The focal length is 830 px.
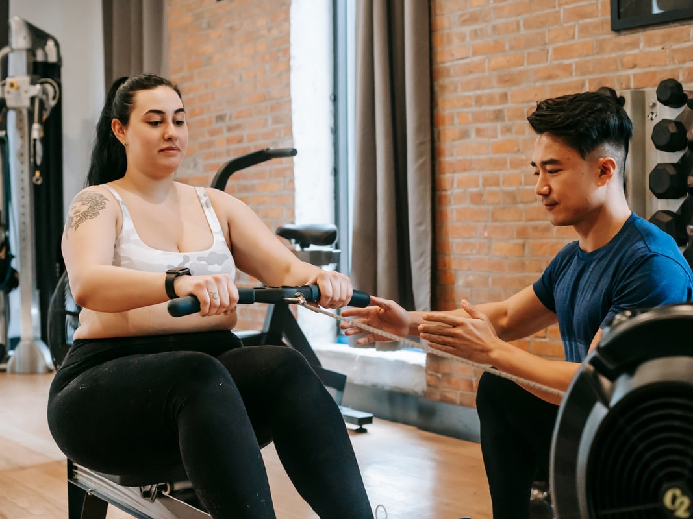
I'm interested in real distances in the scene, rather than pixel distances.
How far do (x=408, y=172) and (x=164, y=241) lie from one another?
5.38 ft

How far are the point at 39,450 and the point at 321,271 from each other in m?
1.82

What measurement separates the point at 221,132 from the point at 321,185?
70 cm

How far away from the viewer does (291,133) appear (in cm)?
384

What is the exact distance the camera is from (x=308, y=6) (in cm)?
388

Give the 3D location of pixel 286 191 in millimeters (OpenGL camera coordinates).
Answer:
(-284, 319, -3892)

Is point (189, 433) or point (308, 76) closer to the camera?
point (189, 433)

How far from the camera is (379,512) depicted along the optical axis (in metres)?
2.30

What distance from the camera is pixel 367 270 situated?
134 inches

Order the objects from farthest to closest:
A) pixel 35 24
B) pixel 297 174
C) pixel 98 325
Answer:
1. pixel 35 24
2. pixel 297 174
3. pixel 98 325

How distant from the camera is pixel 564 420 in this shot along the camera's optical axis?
93 centimetres

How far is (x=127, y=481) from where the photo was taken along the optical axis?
5.06 ft

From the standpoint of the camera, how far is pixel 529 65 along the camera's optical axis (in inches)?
113

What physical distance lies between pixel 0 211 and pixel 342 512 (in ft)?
12.6

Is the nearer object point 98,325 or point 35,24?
point 98,325

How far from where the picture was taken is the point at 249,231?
188 centimetres

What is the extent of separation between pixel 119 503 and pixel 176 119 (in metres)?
0.82

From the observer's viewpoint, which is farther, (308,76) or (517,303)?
(308,76)

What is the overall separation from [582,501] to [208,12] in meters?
3.92

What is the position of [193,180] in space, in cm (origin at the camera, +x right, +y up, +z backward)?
(-83, 44, -453)

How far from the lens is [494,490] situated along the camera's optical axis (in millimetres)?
1473

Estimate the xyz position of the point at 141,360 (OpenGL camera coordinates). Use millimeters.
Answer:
(-377, -185, -1521)

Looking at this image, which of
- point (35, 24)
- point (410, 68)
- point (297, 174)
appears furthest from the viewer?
point (35, 24)
